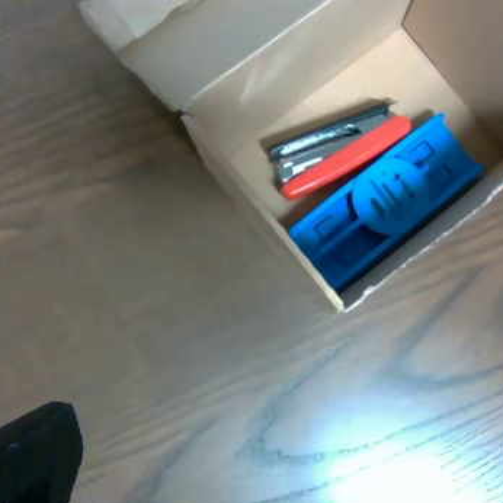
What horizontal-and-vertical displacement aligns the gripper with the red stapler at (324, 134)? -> 2.3 centimetres right, 0.6 centimetres up
